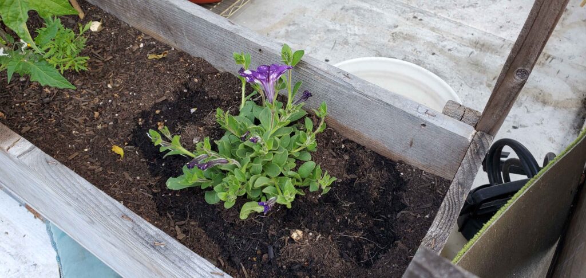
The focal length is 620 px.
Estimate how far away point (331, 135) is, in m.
1.246
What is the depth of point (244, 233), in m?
1.115
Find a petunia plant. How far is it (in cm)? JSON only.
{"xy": [257, 145], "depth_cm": 107.2}
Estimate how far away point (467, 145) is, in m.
1.080
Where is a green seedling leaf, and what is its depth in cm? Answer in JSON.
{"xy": [46, 74], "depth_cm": 108.5}
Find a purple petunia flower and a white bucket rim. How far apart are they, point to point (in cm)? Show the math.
Purple petunia flower: pixel (266, 77), depth ~ 105.4 cm
White bucket rim: pixel (407, 65), depth ~ 135.1 cm
Difference in the image plane ~ 29.7 cm
Depth difference = 135.1 - 105.4 = 29.7 cm
Straight-line distance = sqrt(difference in the image plane**2 + depth difference**2) = sqrt(29.7**2 + 29.7**2) = 42.0 cm
